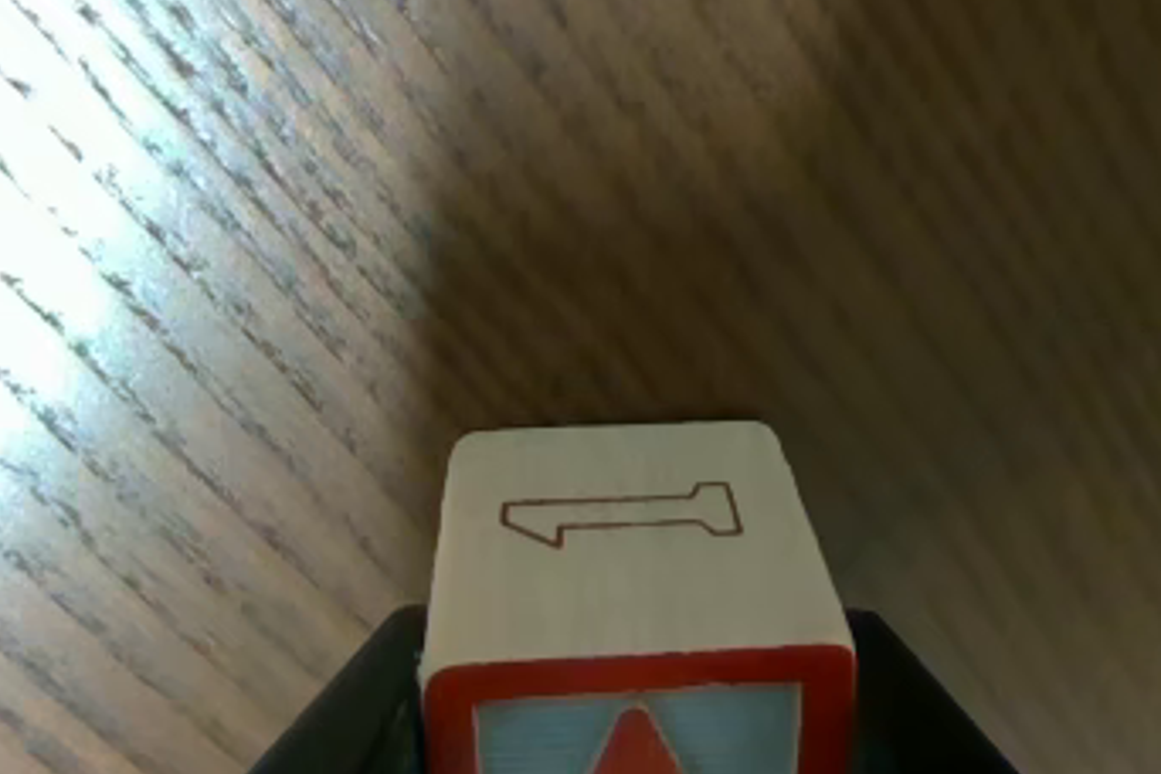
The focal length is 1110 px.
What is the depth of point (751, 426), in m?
0.100
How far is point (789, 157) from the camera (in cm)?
9.4
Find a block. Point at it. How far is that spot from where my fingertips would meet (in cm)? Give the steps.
Where the fingertips would meet: at (620, 671), depth ≈ 9.5 cm
Block: at (639, 650), depth ≈ 7.4 cm
Forward = object depth - fingertip depth = 7.4 - 9.5 = -2.1 cm
Right of the fingertips ≈ 0.2 cm
Down from the fingertips ≈ -0.9 cm
Distance = √(forward² + right² + down²) = √((-2.1)² + 0.2² + (-0.9)²) = 2.3 cm
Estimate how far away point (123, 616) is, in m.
0.103
